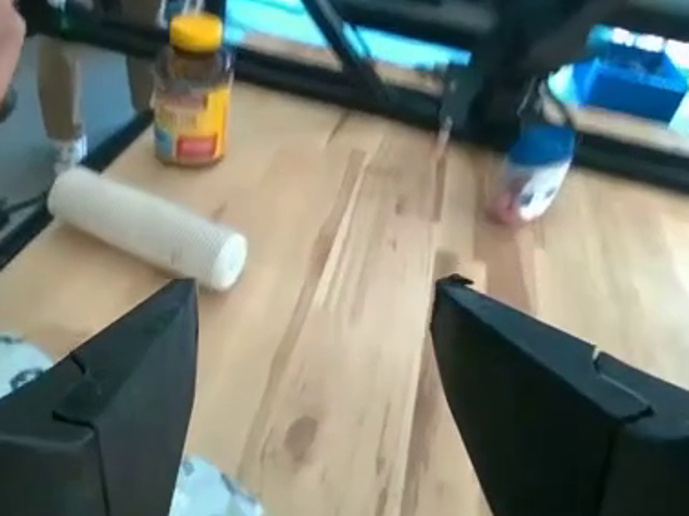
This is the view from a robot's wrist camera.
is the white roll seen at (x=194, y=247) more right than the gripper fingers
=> No
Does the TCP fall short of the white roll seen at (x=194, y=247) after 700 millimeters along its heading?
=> No
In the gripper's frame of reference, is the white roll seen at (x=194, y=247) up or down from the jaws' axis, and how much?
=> Down 128 millimeters
